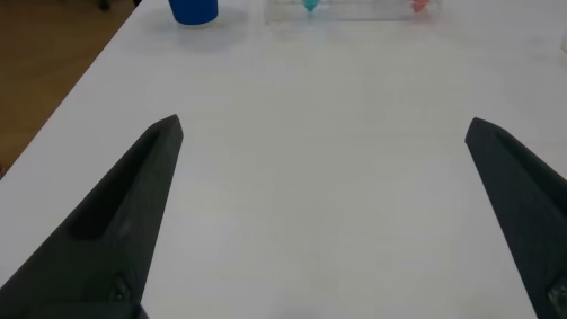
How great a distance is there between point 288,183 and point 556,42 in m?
0.411

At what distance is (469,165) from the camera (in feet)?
0.994

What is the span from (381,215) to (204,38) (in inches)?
12.92

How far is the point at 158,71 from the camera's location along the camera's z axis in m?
0.416

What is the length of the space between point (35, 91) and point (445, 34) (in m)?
1.790

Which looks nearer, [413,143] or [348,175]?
[348,175]

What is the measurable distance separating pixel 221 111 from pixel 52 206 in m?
0.163

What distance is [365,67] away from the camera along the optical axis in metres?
0.413

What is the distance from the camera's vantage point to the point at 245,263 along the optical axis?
0.249 m

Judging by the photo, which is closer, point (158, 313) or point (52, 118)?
point (158, 313)

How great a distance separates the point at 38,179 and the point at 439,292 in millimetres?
317

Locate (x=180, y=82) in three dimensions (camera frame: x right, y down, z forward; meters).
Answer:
(-0.112, -0.084, 0.399)

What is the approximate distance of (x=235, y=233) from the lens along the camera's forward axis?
26.5 cm

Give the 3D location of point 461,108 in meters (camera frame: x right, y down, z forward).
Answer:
(0.178, -0.051, 0.355)

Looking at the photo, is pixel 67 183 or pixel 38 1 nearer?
pixel 67 183

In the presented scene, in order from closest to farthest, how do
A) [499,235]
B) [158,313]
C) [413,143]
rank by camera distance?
[158,313] → [499,235] → [413,143]

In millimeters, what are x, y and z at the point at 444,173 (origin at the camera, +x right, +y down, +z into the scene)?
(134, 11, 298)

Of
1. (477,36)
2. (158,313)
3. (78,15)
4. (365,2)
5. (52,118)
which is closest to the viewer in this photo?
(158,313)

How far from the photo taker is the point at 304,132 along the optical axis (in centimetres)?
33.7

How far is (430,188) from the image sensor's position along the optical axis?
28.7cm

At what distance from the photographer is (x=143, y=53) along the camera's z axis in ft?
1.456

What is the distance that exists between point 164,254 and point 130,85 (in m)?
0.220

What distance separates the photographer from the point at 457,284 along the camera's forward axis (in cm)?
23.3
